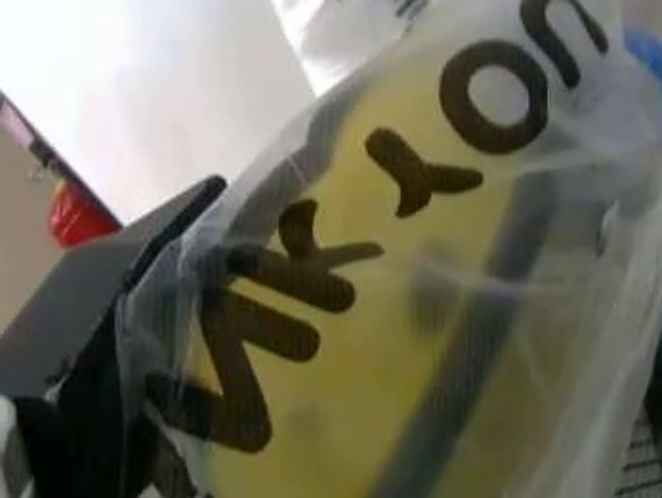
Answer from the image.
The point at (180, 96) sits 72 centimeters from the camera.
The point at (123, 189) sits 95 centimeters from the camera.
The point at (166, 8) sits 64 centimeters from the camera.
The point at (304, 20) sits 44 centimeters from the camera.
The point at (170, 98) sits 74 centimeters from the camera.
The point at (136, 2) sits 66 centimeters from the camera.
